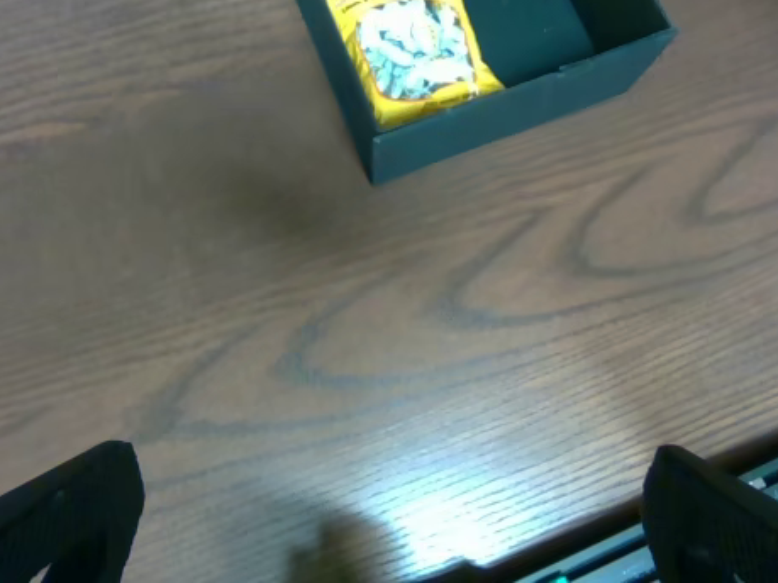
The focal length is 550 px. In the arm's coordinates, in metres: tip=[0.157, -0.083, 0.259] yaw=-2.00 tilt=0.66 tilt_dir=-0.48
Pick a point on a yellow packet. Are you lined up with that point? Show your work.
Yellow packet: at (395, 9)
Going straight down, the gripper lands at: (369, 413)
Gap right in the image ≈ 0.013 m
Gap up in the image ≈ 0.270 m
Image right, in the arm's axes = (cos(yaw), sin(yaw)) = (cos(-2.00), sin(-2.00)) = (-0.416, -0.909)
Image up, in the arm's axes = (-sin(yaw), cos(yaw)) = (0.909, -0.416)
Move = gap right * image right + gap up * image up = 0.013 * (-0.416, -0.909) + 0.270 * (0.909, -0.416) = (0.240, -0.124) m
Goal = tip + move = (0.157, -0.083) + (0.240, -0.124) = (0.397, -0.207) m
Length of the move = sqrt(0.240^2 + (-0.124)^2) = 0.270 m
Lined up (within 0.02 m)? 0.270 >= 0.02, so no
